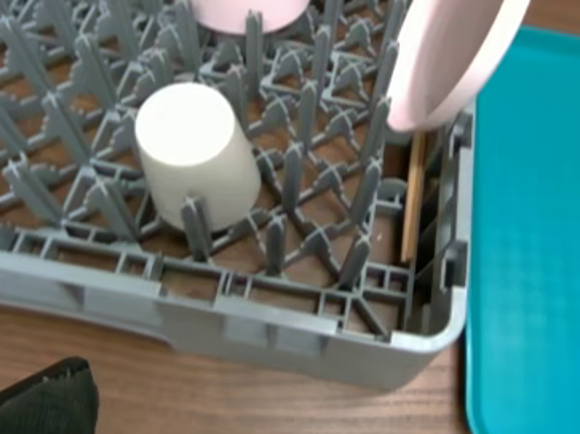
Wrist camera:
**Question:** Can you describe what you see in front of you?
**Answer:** I see a grey dish rack with rows of upright pegs, sitting on a brown wood-look surface. It holds an upside-down white cup, pale pink dishware and a thin, light brown stick, and a teal tray lies to its right. A dark part, probably of my gripper, shows at the lower left.

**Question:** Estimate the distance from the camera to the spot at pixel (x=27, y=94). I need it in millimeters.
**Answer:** 445 mm.

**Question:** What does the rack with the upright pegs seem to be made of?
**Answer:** It seems to be made of grey plastic.

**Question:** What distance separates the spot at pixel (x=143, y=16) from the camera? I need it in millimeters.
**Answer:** 470 mm.

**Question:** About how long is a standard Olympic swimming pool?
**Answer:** An Olympic swimming pool is 50 metres long.

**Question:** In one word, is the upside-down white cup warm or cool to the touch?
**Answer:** Unknown

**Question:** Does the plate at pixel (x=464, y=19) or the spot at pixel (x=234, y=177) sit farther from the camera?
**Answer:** The plate at pixel (x=464, y=19).

